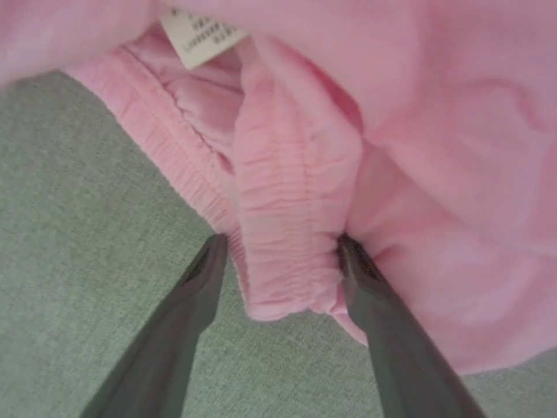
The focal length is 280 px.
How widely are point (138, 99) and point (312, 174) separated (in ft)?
0.22

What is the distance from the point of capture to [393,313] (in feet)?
0.23

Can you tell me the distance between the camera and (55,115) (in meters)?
0.12

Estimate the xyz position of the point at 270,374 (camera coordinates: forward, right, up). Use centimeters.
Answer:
(11.8, -0.4, -7.1)

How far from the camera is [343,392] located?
0.388 feet

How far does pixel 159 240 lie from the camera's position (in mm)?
114

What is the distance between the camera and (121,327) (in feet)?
0.39

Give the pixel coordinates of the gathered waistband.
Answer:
(278, 198)

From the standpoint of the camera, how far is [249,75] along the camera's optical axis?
9.6cm

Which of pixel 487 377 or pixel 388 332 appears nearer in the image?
pixel 388 332

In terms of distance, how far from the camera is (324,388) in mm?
118

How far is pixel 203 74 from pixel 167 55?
1.4 cm

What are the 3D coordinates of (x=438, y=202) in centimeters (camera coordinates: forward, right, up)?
(9.9, 5.8, 0.2)

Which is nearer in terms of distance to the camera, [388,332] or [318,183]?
[388,332]

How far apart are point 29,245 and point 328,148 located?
130 millimetres

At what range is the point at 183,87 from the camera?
0.10 metres

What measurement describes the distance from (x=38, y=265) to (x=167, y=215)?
6.4cm

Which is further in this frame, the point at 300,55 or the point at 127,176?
the point at 127,176
